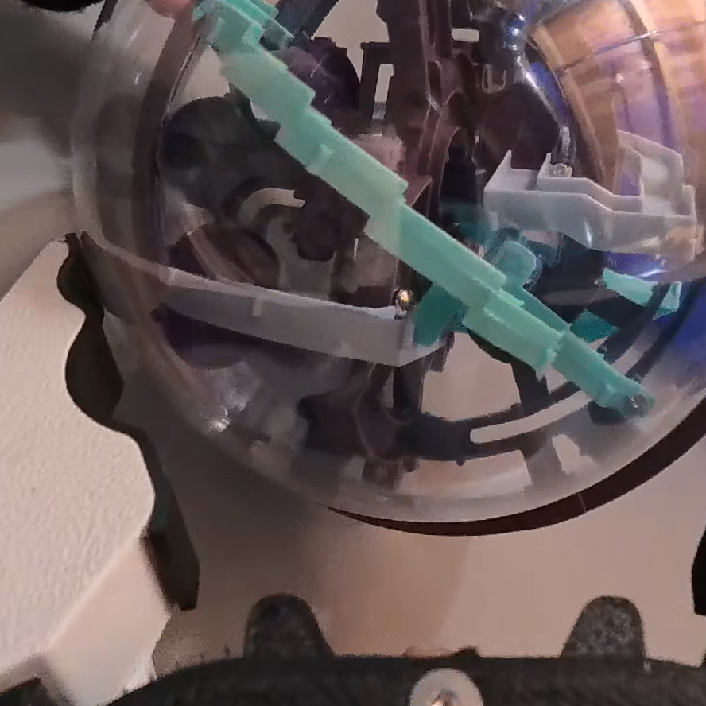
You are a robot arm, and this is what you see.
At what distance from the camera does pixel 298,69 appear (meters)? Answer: It's about 0.097 m away.
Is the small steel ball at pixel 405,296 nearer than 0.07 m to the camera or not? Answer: No.
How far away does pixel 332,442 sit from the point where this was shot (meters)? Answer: That's 0.118 m.
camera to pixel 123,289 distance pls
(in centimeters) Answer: Roughly 11.8 cm.
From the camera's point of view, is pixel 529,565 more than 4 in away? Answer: Yes.
